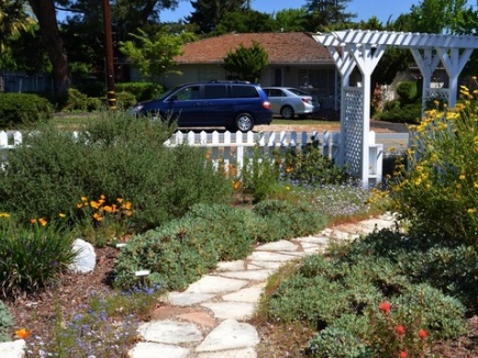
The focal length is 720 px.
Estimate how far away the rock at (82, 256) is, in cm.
621.5
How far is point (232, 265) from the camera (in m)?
6.824
